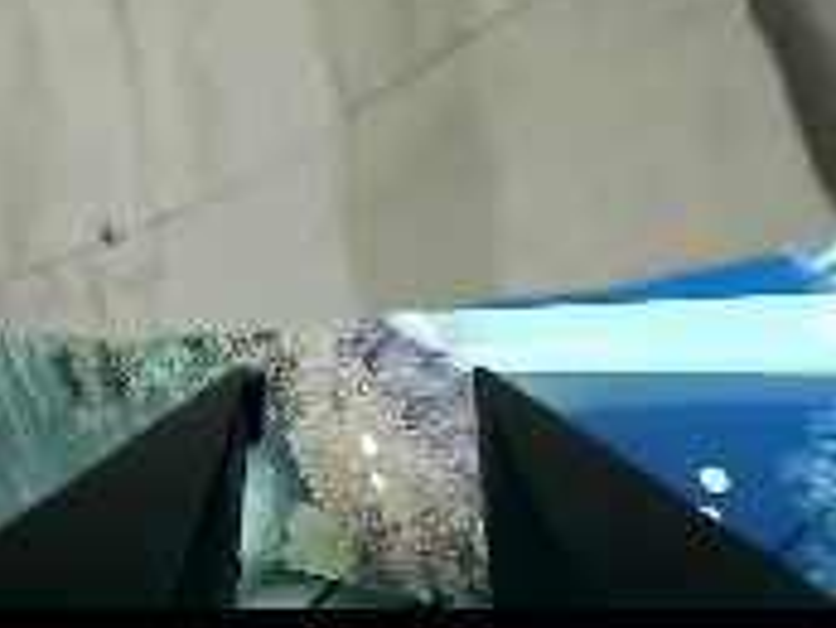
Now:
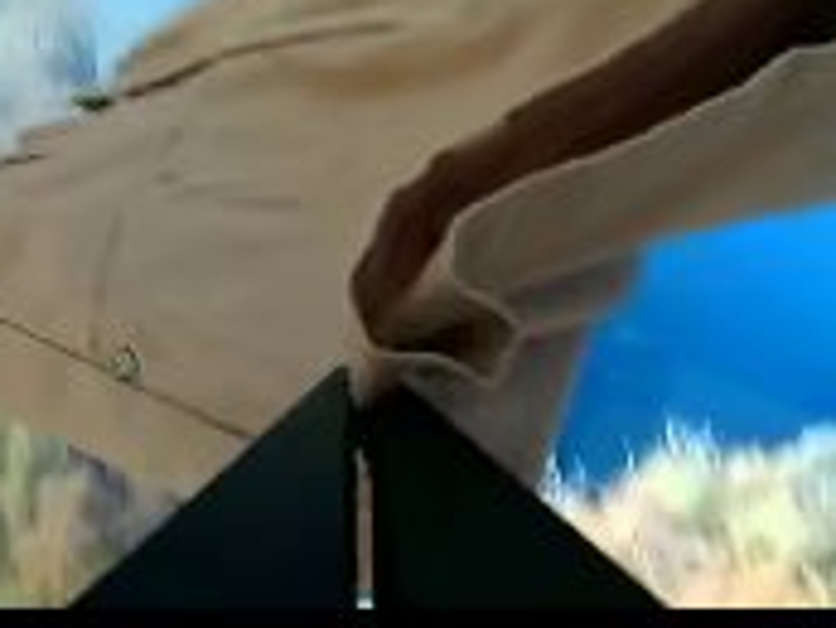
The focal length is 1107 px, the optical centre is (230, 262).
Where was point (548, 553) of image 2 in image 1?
on the gripper
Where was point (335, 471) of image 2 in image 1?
on the gripper
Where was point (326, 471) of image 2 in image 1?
on the gripper
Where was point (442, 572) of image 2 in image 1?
on the gripper
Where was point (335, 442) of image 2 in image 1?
on the gripper
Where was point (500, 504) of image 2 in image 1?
on the gripper
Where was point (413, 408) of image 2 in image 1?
on the gripper
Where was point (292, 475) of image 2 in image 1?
on the gripper
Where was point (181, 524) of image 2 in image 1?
on the gripper
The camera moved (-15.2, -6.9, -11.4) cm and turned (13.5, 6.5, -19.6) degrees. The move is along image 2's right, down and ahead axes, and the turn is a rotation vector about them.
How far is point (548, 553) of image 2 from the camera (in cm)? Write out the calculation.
In image 1: it moves with the camera, so can't triangulate
Depth ≈ 10.7 cm
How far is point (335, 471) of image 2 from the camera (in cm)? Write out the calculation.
In image 1: it moves with the camera, so can't triangulate
Depth ≈ 12.6 cm
